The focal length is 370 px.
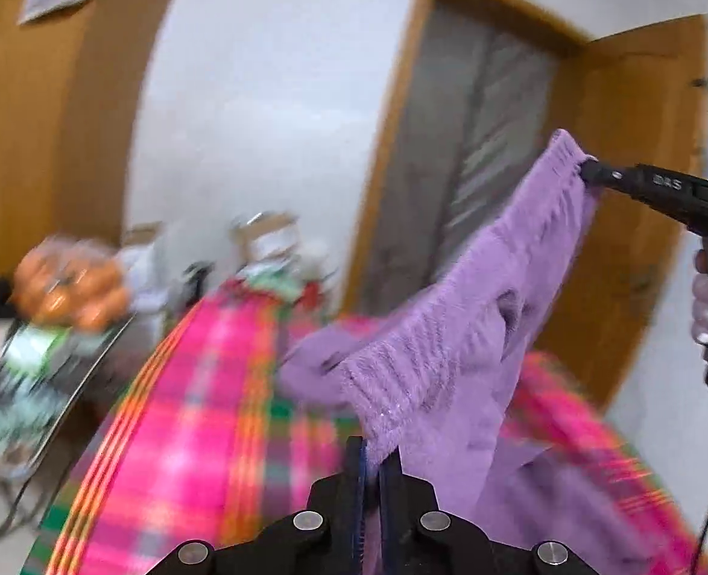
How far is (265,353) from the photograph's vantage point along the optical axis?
0.533 meters

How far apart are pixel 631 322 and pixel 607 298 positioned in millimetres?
155

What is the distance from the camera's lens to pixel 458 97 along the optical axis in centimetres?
158.5

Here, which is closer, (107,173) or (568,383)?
(568,383)

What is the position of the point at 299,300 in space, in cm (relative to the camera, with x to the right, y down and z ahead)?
(-18.2, 4.1, 123.8)

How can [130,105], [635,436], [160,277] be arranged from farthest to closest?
[160,277] > [130,105] > [635,436]

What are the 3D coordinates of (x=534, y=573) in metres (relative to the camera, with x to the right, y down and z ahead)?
(0.035, 0.054, 0.050)

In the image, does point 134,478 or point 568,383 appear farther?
point 568,383

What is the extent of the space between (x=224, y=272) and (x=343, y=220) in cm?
51.8

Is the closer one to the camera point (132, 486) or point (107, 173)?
point (132, 486)

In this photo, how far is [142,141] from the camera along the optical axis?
4.028ft

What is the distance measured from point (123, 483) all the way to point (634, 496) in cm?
61.6

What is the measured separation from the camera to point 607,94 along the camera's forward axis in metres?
1.126

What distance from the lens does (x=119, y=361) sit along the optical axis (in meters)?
1.098

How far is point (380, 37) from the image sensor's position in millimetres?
1221

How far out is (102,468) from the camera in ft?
0.873

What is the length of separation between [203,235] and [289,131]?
52.3 centimetres

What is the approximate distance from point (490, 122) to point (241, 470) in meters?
1.844

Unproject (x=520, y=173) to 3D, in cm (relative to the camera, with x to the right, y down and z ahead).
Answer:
(84.7, -62.8, 175.0)

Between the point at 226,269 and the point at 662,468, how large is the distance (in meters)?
1.779

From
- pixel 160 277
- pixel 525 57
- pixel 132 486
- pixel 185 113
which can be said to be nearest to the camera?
pixel 132 486

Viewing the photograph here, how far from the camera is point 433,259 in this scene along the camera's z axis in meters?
1.852

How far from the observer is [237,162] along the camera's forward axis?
132.7 centimetres
